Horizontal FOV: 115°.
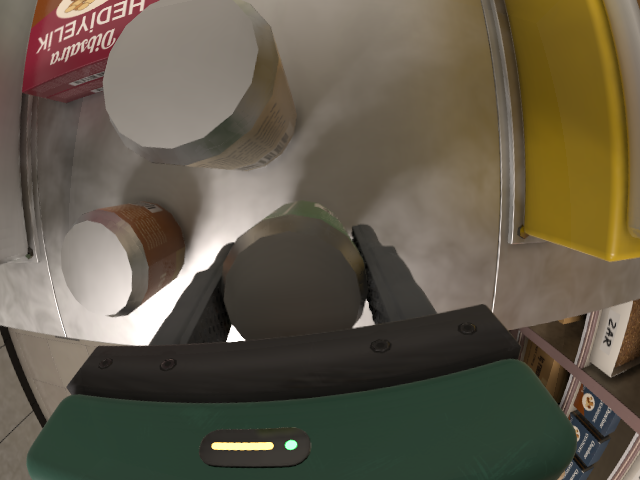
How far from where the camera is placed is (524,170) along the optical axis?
10.30 inches

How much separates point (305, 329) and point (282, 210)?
0.211 ft

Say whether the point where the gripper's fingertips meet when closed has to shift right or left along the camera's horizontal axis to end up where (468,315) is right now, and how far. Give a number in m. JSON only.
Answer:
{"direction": "right", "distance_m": 0.049}

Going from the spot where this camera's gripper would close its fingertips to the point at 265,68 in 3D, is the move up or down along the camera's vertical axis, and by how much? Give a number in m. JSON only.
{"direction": "up", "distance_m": 0.080}

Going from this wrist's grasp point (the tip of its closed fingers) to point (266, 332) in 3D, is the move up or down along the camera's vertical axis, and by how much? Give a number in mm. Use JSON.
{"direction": "down", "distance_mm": 30}

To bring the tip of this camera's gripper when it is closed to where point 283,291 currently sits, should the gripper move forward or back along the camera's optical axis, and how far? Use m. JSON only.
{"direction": "back", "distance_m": 0.063}

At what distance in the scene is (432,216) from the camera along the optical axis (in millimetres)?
278

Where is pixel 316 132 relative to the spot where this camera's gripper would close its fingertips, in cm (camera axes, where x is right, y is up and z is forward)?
(1.0, 9.9, 7.8)

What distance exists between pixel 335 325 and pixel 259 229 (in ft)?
0.160

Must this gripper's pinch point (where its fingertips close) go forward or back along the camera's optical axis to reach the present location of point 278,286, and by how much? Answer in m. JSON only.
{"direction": "back", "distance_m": 0.064}

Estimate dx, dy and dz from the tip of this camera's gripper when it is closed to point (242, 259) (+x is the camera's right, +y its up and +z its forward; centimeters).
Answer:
(-1.7, 0.0, -6.6)

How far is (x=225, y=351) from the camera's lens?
0.071 m

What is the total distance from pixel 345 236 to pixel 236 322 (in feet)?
0.186

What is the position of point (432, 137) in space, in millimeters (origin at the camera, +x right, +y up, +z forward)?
(100, 92, 264)

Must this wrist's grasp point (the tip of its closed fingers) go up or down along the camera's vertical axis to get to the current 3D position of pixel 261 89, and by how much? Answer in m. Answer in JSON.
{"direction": "up", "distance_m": 0.070}

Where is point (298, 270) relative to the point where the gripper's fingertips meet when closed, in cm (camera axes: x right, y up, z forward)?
(0.4, -0.4, -6.5)

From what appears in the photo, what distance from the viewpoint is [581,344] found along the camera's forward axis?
77.4 centimetres

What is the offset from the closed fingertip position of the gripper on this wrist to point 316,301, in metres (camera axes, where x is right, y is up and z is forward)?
(0.011, -0.016, -0.062)

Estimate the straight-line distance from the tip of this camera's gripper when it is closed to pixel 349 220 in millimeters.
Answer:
103

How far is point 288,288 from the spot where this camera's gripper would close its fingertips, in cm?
6.4
